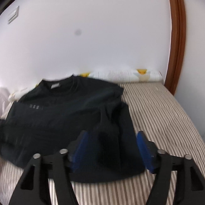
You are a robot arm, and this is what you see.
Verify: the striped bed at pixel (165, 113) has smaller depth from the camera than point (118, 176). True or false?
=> False
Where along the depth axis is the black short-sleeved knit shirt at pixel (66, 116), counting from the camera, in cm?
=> 26.5 centimeters
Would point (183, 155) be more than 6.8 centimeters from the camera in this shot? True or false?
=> True
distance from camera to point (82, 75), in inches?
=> 15.5 inches
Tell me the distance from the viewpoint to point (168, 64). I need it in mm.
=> 397 millimeters
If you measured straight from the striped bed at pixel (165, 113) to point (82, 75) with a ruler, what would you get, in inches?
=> 13.4 inches
